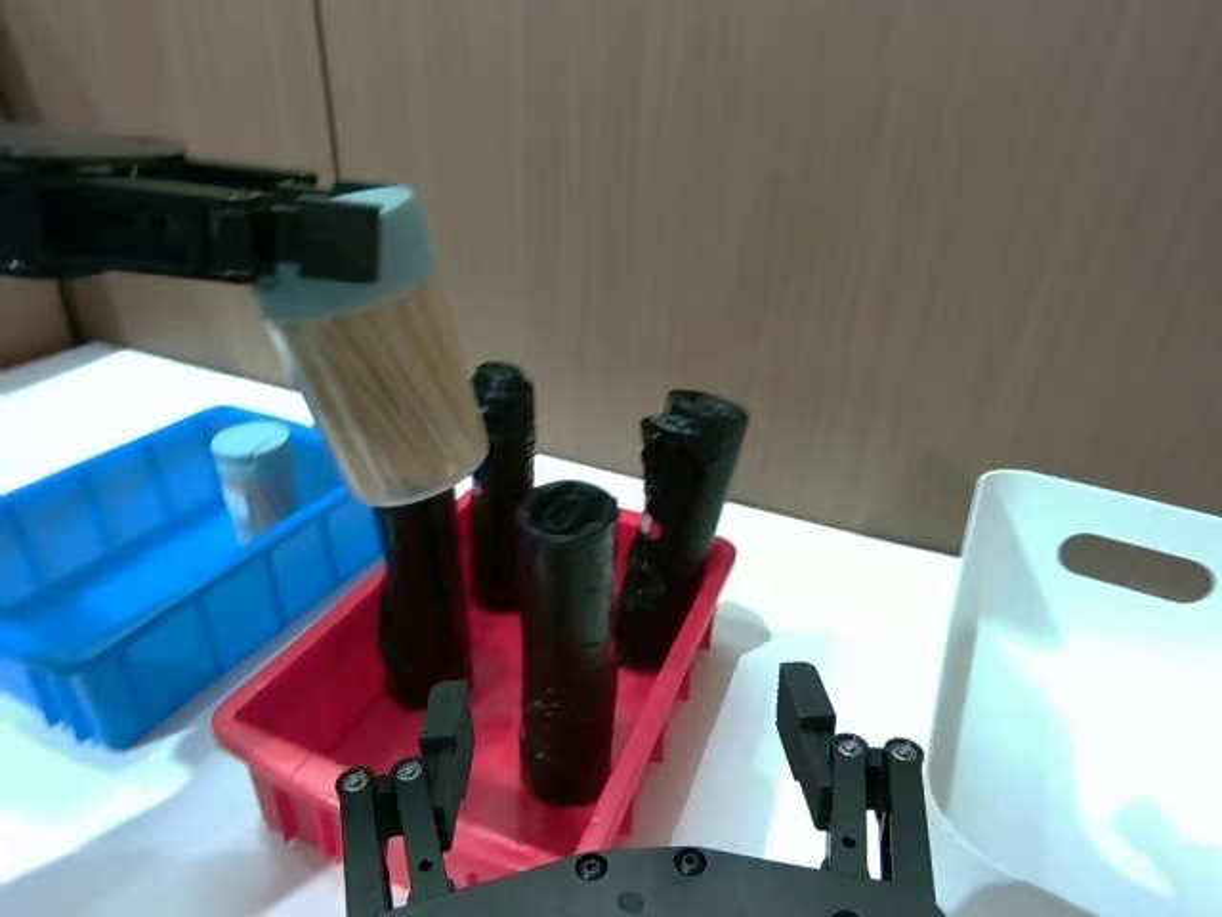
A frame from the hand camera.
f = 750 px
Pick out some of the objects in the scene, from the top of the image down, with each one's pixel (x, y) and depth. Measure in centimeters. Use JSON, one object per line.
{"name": "black cylinder", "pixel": [690, 449], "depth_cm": 39.5}
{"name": "black cylinder", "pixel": [503, 480], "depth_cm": 44.6}
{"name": "black cylinder", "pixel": [568, 528], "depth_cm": 30.2}
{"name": "blue plastic basket", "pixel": [128, 589], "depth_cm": 49.3}
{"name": "black cylinder", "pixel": [422, 627], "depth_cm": 38.9}
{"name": "red plastic basket", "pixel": [319, 709], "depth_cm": 37.5}
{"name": "white plastic bin", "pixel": [1075, 757], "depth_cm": 41.7}

